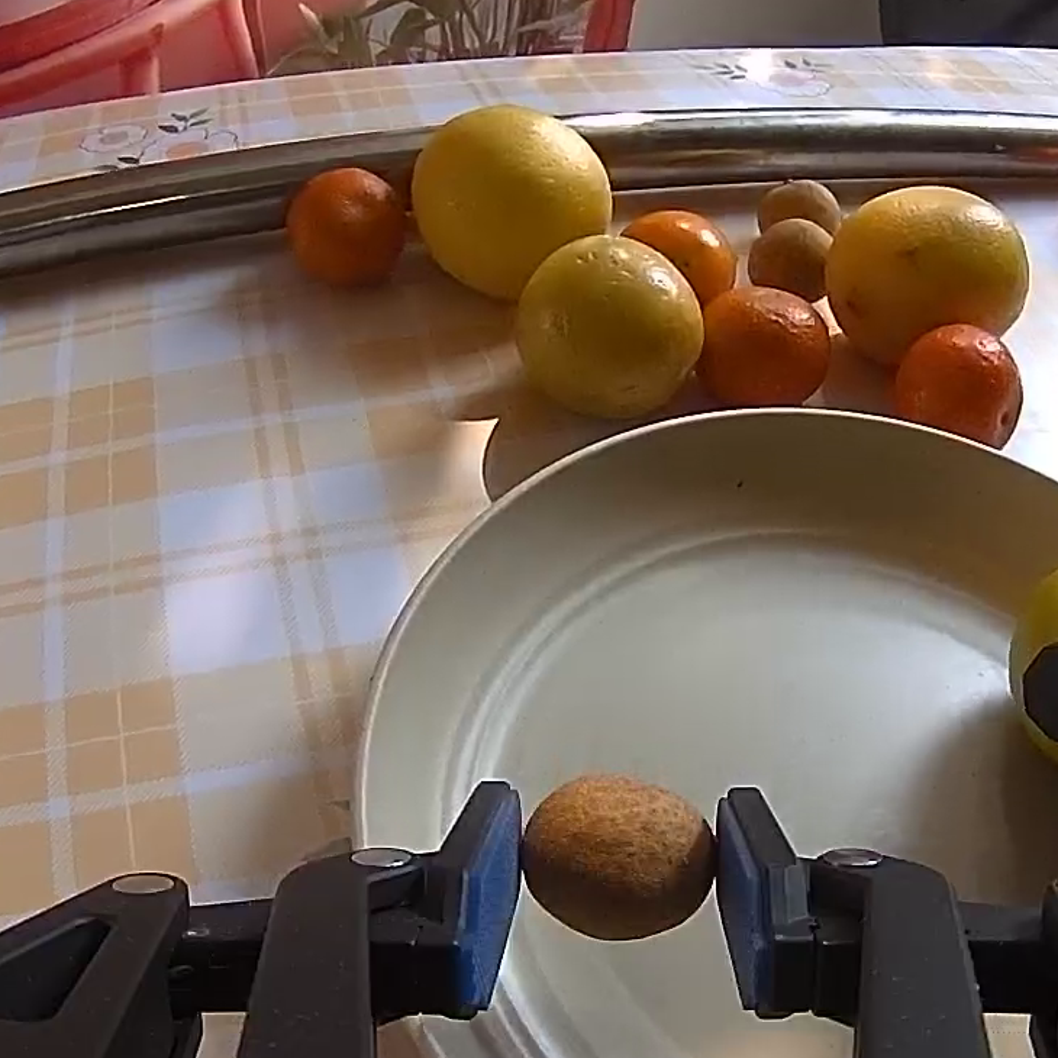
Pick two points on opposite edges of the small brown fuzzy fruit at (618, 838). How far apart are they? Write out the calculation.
True span ~ 2.2 cm
Edges: (618, 774), (618, 939)
Span in pixels = 939 - 774 = 165 px
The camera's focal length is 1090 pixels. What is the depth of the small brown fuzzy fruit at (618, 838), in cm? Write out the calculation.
Distance from the camera = focal length * true span / span in pixels = 1090 * 2.2 / 165 = 14.5 cm
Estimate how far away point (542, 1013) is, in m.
0.175
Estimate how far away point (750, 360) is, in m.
0.280
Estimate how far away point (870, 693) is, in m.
0.230
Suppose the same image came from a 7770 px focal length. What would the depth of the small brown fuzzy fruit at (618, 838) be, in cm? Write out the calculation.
Distance from the camera = focal length * true span / span in pixels = 7770 * 2.2 / 165 = 103.6 cm
